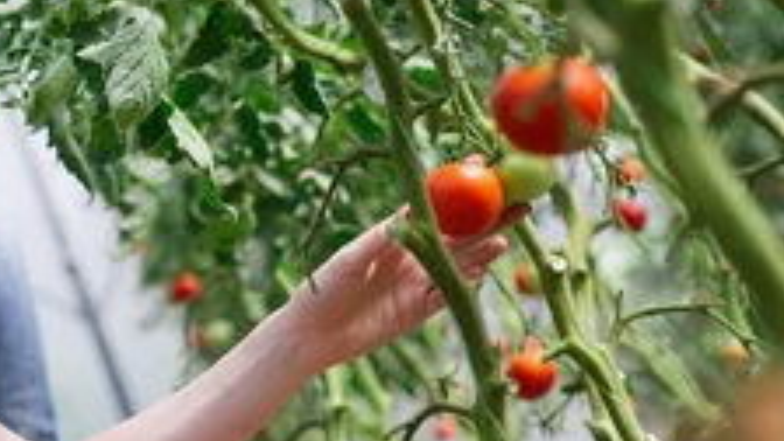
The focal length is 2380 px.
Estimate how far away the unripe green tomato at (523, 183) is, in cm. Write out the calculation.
Edges: (495, 172), (558, 172)
True size ~ 3.5 cm
Apparent size = 558 - 495 = 63 px
Distance = focal length * true size / apparent size = 2380 * 3.5 / 63 = 132.2 cm
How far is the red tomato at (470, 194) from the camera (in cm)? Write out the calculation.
Edges: (473, 157), (472, 240)
True size ~ 4.5 cm
Apparent size = sqrt((473 - 472)**2 + (240 - 157)**2) = 83 px
Distance = focal length * true size / apparent size = 2380 * 4.5 / 83 = 129.0 cm
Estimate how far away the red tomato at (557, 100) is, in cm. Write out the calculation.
Edges: (490, 106), (611, 106)
True size ~ 4.7 cm
Apparent size = 611 - 490 = 121 px
Distance = focal length * true size / apparent size = 2380 * 4.7 / 121 = 92.4 cm
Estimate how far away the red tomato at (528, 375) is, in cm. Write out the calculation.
Edges: (517, 348), (546, 396)
True size ~ 4.0 cm
Apparent size = sqrt((546 - 517)**2 + (396 - 348)**2) = 56 px
Distance = focal length * true size / apparent size = 2380 * 4.0 / 56 = 170.0 cm
